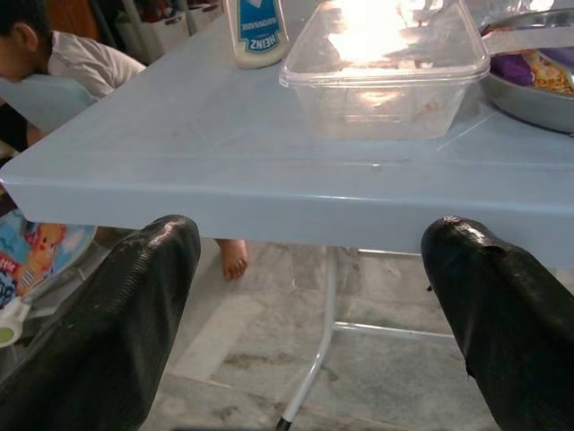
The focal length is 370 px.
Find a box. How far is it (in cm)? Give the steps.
Location: (405, 83)
Edges: (282, 69), (488, 69)
Size in the image = 488 - 282 = 206 px
Physical size ≈ 12.3 cm
Depth = focal length * physical size / size in the image = 370 * 12.3 / 206 = 22.1 cm
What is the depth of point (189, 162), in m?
0.261
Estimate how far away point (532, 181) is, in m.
0.196
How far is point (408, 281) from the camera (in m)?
1.020
